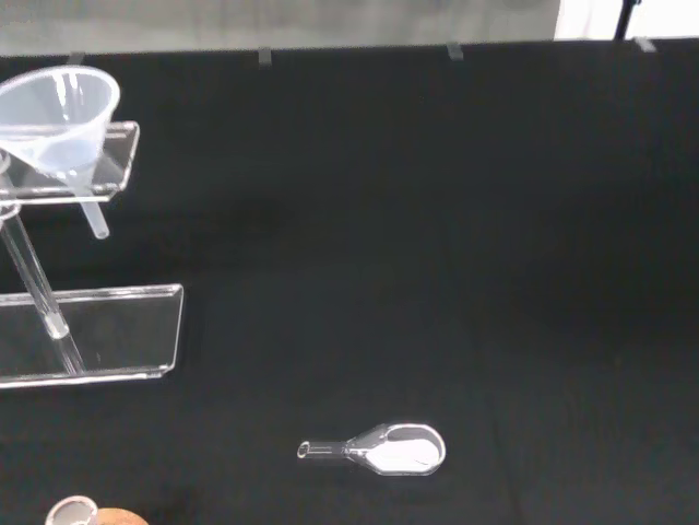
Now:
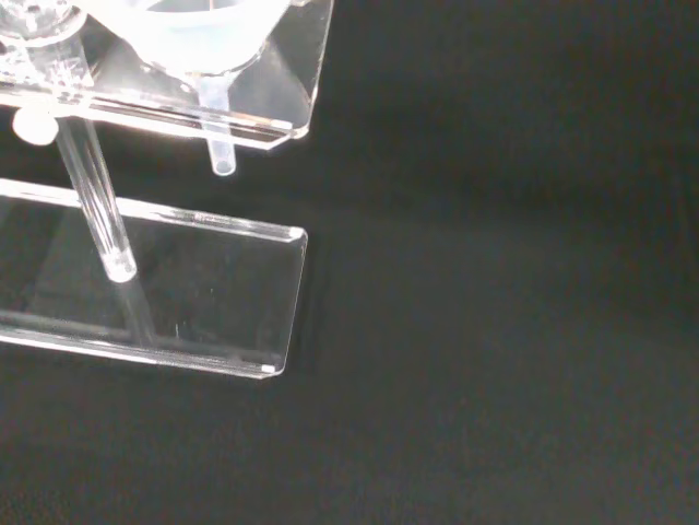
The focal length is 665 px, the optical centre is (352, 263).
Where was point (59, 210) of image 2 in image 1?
[19, 308]
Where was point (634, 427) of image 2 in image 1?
[411, 358]
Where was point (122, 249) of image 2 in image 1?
[55, 313]
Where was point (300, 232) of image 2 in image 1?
[178, 286]
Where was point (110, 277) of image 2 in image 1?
[50, 335]
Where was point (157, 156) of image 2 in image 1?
[78, 264]
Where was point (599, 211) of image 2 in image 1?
[383, 241]
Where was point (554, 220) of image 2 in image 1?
[353, 251]
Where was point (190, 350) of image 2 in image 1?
[109, 370]
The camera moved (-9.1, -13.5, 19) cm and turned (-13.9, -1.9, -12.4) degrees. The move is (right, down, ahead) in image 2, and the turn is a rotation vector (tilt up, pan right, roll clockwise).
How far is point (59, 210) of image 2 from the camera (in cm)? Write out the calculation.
Same point in image 1: (19, 308)
Lens distortion: small
Corrected for the turn = (19, 308) rotated by (13.9, 1.9, 12.4) degrees = (53, 76)
Disparity in y = 76 − 210 = -134 px
Pixels from centre = 76 − 263 = -187 px
Depth = (focal length × move down − pixels from centre × move ahead) / disparity = (665 × (-13.5) − (-187) × 19) / (-134) = (-8977.5 − (-3553)) / (-134) = -5424.5 / (-134) = 40.5 cm
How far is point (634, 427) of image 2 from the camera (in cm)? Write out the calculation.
Same point in image 1: (411, 358)
Lens distortion: small
Corrected for the turn = (411, 358) rotated by (13.9, 1.9, 12.4) degrees = (428, 210)
Disparity in y = 210 − 427 = -217 px
Pixels from centre = 210 − 263 = -53 px
Depth = (focal length × move down − pixels from centre × move ahead) / disparity = (665 × (-13.5) − (-53) × 19) / (-217) = (-8977.5 − (-1007)) / (-217) = -7970.5 / (-217) = 36.7 cm
